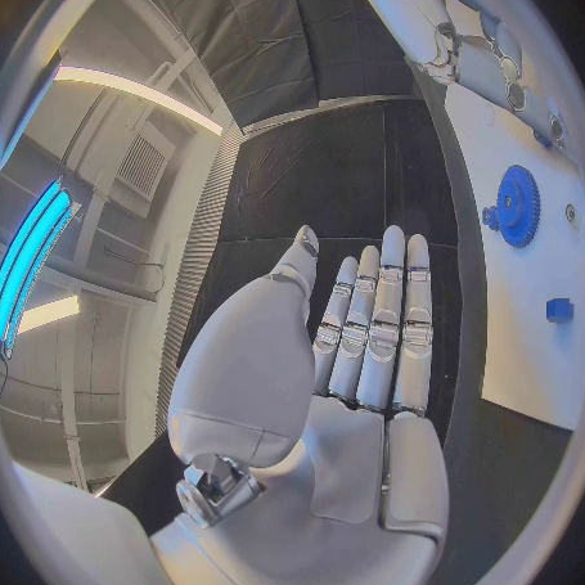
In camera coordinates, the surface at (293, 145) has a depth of 34.9in.
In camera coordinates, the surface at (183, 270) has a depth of 47.0in.
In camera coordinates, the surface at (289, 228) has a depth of 31.2in.
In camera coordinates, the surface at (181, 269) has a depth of 47.6in.
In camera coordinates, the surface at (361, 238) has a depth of 24.8in.
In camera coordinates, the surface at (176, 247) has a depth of 50.6in.
